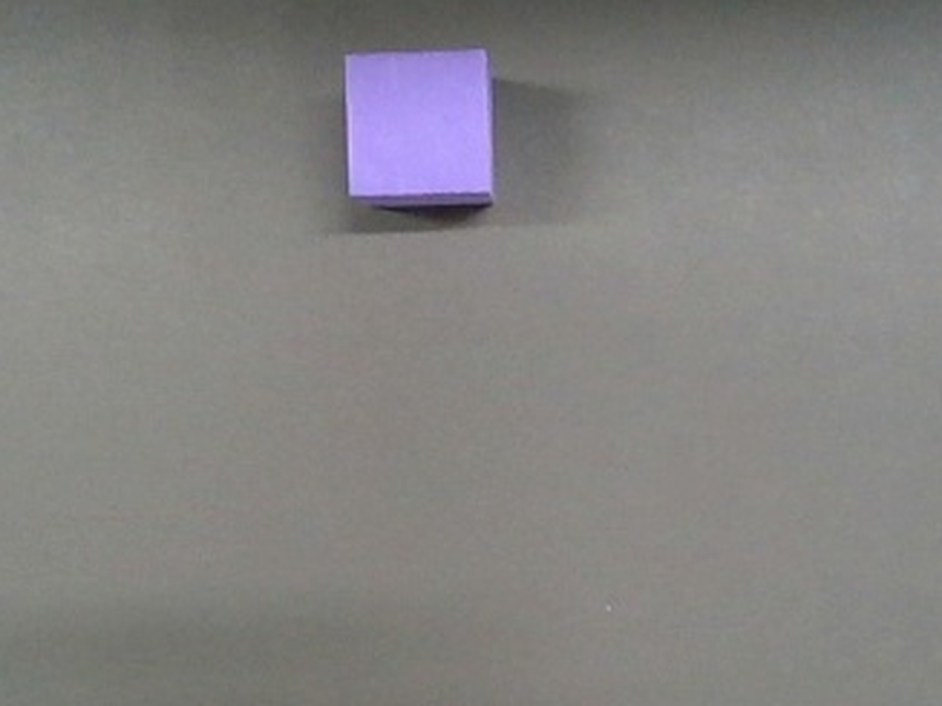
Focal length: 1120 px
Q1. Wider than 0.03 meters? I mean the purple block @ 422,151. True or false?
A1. True.

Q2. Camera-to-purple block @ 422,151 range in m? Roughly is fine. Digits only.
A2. 0.48

